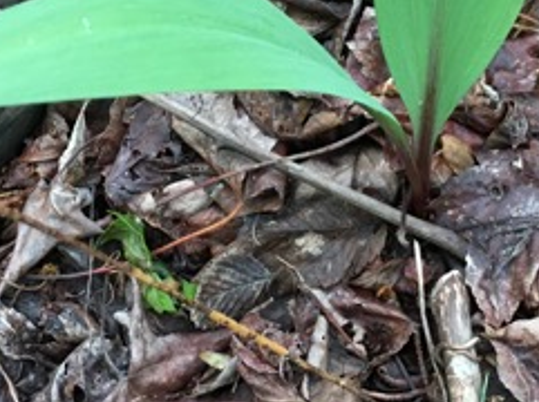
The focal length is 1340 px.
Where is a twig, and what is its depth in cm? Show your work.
Pixel: (318, 182)
Edges: (146, 97), (466, 253)
Size in the image = √((466 - 146)² + (253 - 97)²) = 356 px
Physical size ≈ 10.8 cm
Distance = focal length · physical size / size in the image = 1340 · 10.8 / 356 = 40.7 cm
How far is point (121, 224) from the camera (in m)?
0.425
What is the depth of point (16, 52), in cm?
29.1
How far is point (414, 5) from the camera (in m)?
0.367
